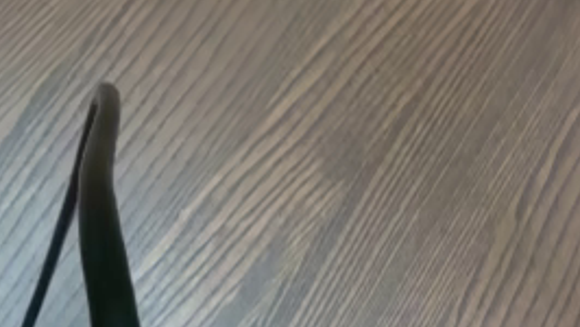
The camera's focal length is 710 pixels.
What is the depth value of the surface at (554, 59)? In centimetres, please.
~54.2 centimetres
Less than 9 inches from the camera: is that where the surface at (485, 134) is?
No
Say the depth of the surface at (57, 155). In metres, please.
~0.414 metres
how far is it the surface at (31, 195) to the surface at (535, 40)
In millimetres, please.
~366 millimetres
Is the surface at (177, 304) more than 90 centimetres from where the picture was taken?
No
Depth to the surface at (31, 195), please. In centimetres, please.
~40.1 centimetres
